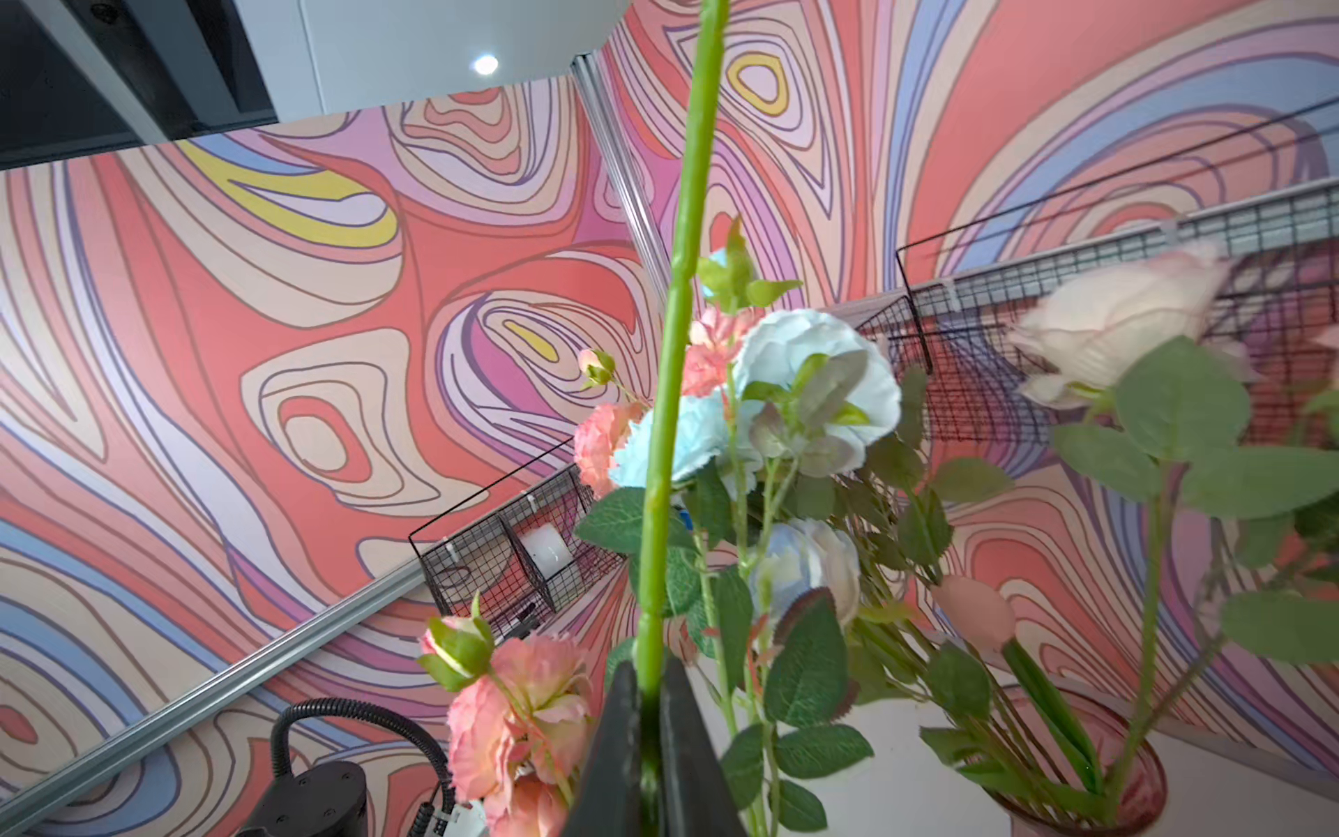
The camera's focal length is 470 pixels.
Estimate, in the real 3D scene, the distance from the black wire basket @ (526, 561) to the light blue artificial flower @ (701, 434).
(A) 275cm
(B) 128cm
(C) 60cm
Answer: C
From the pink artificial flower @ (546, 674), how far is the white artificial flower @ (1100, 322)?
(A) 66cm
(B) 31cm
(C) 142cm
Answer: B
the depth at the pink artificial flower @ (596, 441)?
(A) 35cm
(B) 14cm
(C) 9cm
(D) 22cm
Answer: A
